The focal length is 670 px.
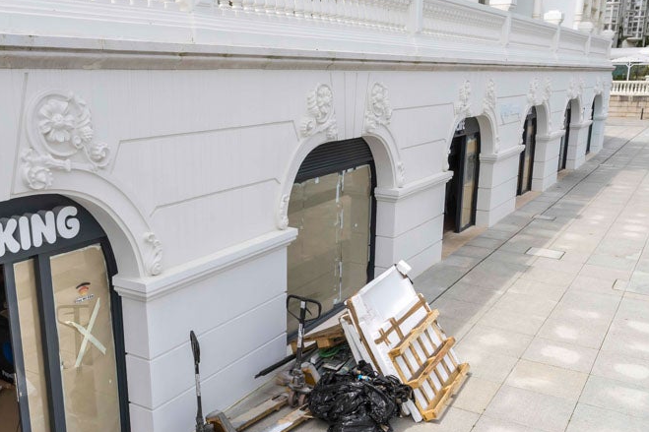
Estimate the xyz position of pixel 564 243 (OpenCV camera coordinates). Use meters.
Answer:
(5.33, 0.68, 15.61)

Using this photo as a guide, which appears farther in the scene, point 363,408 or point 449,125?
point 449,125

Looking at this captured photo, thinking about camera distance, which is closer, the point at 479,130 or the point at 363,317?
the point at 363,317

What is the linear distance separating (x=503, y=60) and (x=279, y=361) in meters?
9.85

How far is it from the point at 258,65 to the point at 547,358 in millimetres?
5639

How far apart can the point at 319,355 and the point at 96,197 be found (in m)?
4.06

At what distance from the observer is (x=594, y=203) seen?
2014 cm

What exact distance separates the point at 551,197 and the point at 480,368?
13.1 meters

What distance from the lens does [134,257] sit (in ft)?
19.9

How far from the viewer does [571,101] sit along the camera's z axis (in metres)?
25.1

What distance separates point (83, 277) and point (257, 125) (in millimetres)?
2658

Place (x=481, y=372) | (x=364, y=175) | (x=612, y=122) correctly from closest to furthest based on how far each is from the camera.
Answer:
(x=481, y=372) < (x=364, y=175) < (x=612, y=122)

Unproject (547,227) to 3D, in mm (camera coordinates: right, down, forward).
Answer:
(5405, 352, 17085)

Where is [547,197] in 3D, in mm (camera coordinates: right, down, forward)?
(6612, -486, 20989)

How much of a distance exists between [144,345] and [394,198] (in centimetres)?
602

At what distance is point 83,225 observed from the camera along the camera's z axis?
19.2ft

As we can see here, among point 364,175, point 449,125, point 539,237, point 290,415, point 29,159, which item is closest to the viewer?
point 29,159

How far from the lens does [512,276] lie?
1311 centimetres

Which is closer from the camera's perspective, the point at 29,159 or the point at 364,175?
the point at 29,159

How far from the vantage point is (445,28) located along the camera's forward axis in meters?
12.7

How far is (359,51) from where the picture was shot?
9311 mm

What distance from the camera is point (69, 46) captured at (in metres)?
5.05

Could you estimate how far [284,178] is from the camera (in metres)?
8.15
